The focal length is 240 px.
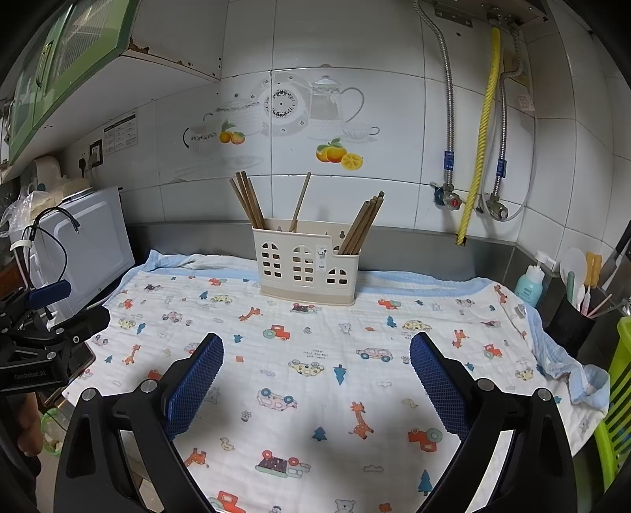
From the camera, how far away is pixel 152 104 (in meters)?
0.43

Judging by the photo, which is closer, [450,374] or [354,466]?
[450,374]

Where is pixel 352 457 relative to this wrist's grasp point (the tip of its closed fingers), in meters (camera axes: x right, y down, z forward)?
(0.041, 0.174, 0.079)

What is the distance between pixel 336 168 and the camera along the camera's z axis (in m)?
0.49

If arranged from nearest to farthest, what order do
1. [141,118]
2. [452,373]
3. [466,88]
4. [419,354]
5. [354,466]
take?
[452,373] < [419,354] < [354,466] < [466,88] < [141,118]

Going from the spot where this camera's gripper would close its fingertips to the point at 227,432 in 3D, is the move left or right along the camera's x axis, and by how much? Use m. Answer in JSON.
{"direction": "left", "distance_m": 0.106}

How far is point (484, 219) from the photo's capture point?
490 millimetres

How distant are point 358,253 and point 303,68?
41.2 centimetres

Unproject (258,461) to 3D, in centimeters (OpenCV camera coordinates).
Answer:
(-6.2, 21.3, 20.0)

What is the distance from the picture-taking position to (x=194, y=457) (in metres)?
0.19

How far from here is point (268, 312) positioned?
0.44m

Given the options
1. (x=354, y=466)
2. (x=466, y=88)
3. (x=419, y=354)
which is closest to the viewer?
(x=419, y=354)

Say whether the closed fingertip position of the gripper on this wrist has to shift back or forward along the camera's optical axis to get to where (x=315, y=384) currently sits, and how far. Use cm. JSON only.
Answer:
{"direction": "forward", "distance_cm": 17.4}

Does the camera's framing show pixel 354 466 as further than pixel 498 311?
No

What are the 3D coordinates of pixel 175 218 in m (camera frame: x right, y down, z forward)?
(-0.388, -0.139, 0.584)

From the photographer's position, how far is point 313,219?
0.55 m

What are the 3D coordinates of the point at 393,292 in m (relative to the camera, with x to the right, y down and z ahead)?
(0.168, 0.052, 0.500)

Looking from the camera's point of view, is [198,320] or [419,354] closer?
[419,354]

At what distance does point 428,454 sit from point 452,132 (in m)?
0.55

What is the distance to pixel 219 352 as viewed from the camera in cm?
10.5

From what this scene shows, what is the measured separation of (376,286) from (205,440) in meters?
0.44

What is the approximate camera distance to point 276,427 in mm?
244

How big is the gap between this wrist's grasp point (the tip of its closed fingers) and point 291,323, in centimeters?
29.5

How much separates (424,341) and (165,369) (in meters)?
0.37

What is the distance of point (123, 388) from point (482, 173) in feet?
2.61

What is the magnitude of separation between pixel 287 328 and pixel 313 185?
308 mm

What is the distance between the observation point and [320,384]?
30.4cm
